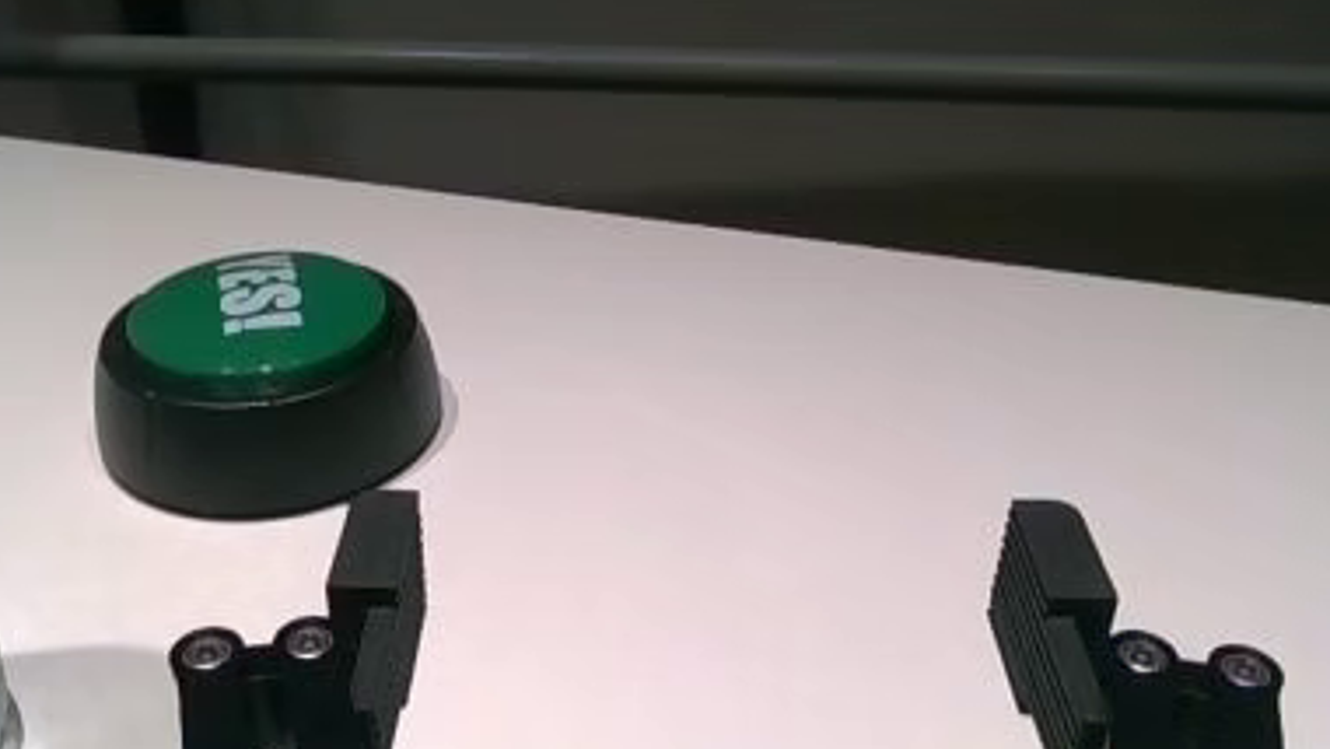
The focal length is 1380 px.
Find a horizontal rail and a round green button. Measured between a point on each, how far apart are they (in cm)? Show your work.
Horizontal rail: at (894, 82), depth: about 73.9 cm
Round green button: at (267, 383), depth: about 31.7 cm
Offset in the image plane: about 27.6 cm
Depth offset = 73.9 - 31.7 = 42.2 cm
Straight-line distance = sqrt(offset in the image plane^2 + depth offset^2) = sqrt(27.6^2 + 42.2^2) = 50.4 cm
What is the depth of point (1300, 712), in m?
0.28
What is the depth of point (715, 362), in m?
0.39
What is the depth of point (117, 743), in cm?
26.8
